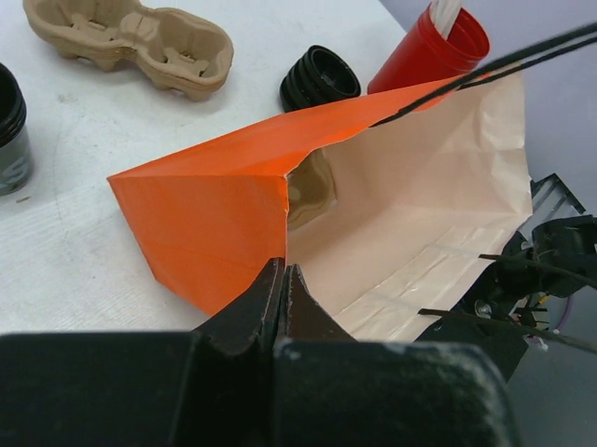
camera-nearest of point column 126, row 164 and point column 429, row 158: Point column 429, row 158
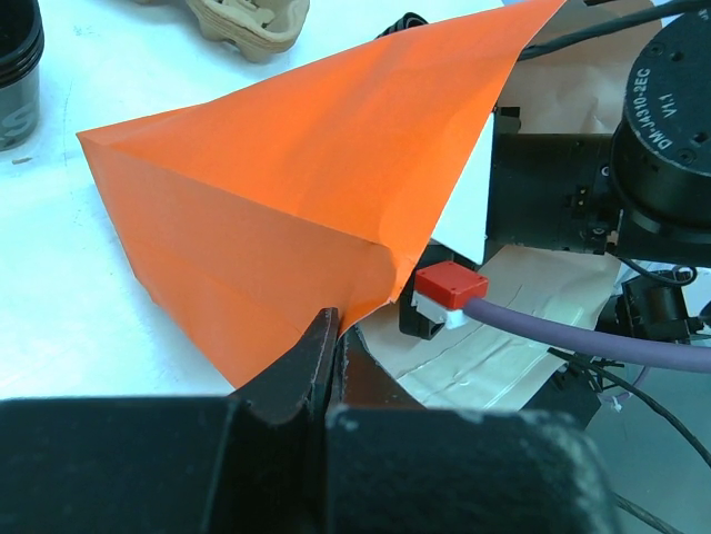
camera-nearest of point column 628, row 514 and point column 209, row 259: Point column 209, row 259
